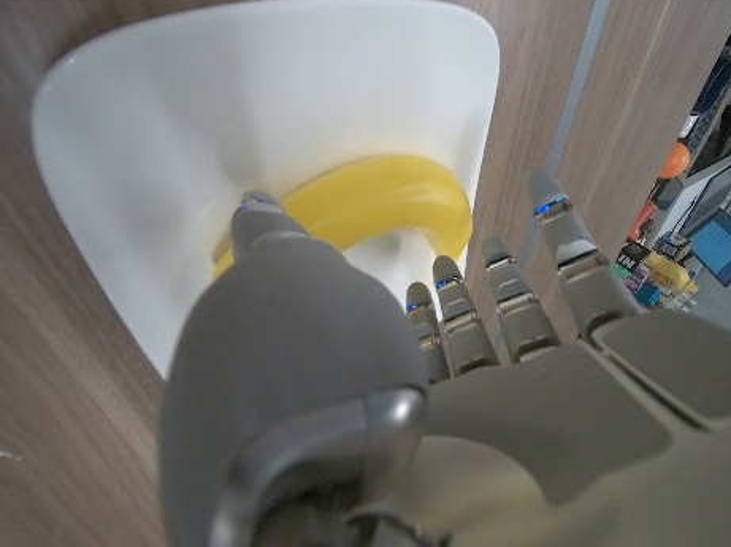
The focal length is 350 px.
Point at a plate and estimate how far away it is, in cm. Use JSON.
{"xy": [203, 105], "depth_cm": 12.7}
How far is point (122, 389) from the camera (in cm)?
18.9
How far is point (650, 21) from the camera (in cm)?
29.1
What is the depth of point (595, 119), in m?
0.319
